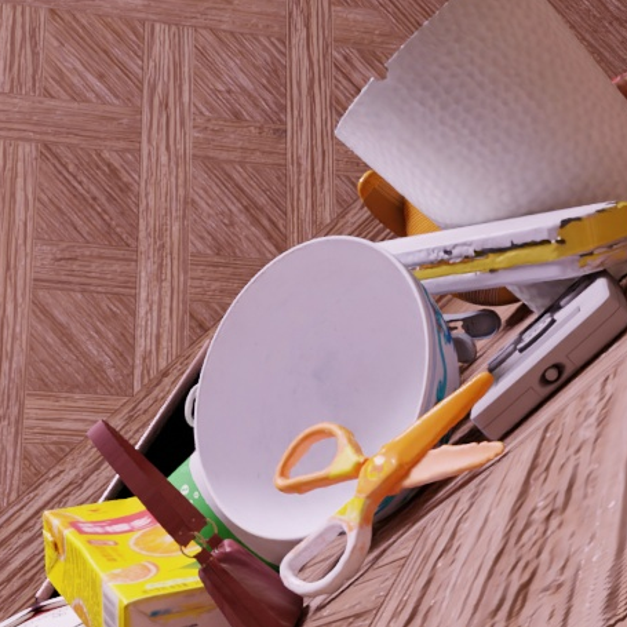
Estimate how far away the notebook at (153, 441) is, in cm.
86.0
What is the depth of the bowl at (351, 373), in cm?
60.3
